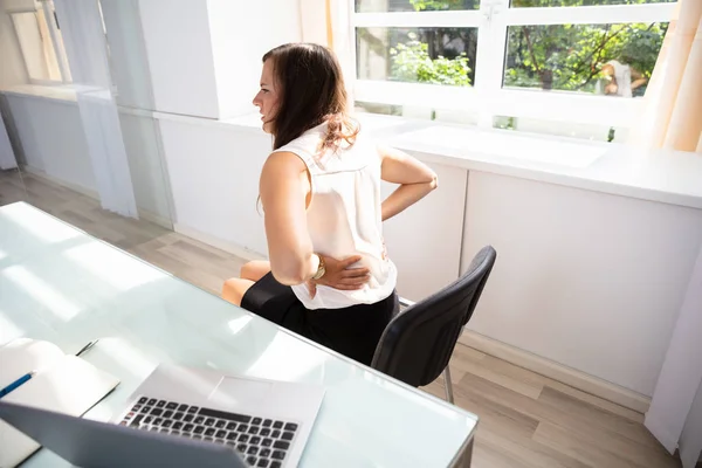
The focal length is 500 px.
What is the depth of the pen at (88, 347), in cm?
92.3
